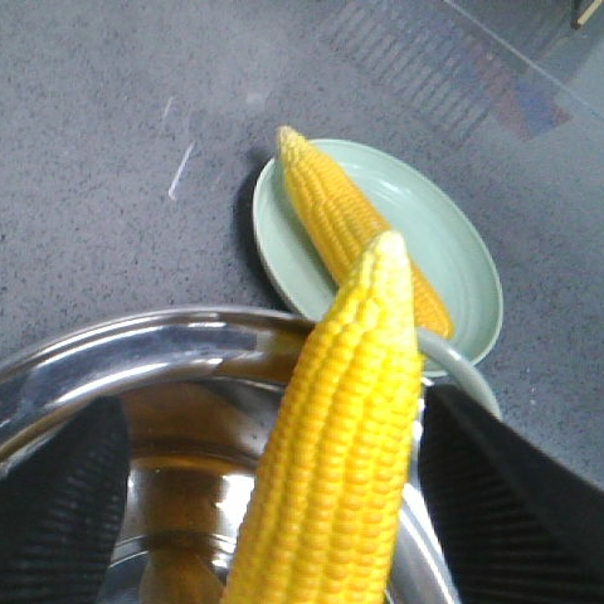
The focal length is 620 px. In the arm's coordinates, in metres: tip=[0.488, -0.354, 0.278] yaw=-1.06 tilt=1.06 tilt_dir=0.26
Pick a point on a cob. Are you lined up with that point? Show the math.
Cob: at (317, 534)
Spot straight below the gripper: (76, 584)
Error right in the picture ≈ 0.040 m
Error up in the picture ≈ -0.004 m
Picture right, in the arm's axes = (cos(yaw), sin(yaw)) = (cos(-1.06), sin(-1.06)) = (0.489, -0.872)
Picture up, in the arm's axes = (-sin(yaw), cos(yaw)) = (0.872, 0.489)
Move = error right * picture right + error up * picture up = 0.040 * (0.489, -0.872) + (-0.004) * (0.872, 0.489) = (0.016, -0.037) m
Target = tip + move = (0.488, -0.354) + (0.016, -0.037) = (0.504, -0.391) m
Length of the move = sqrt(0.016^2 + (-0.037)^2) = 0.040 m
Lined up (within 0.02 m)? 0.040 >= 0.02, so no
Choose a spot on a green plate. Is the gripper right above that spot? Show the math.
Green plate: at (446, 246)
Spot straight below the gripper: (76, 584)
Error right in the picture ≈ 0.228 m
Error up in the picture ≈ 0.246 m
Picture right, in the arm's axes = (cos(yaw), sin(yaw)) = (cos(-1.06), sin(-1.06)) = (0.489, -0.872)
Picture up, in the arm's axes = (-sin(yaw), cos(yaw)) = (0.872, 0.489)
Move = error right * picture right + error up * picture up = 0.228 * (0.489, -0.872) + 0.246 * (0.872, 0.489) = (0.326, -0.079) m
Target = tip + move = (0.488, -0.354) + (0.326, -0.079) = (0.814, -0.433) m
Length of the move = sqrt(0.326^2 + (-0.079)^2) = 0.335 m
Lined up (within 0.02 m)? 0.335 >= 0.02, so no
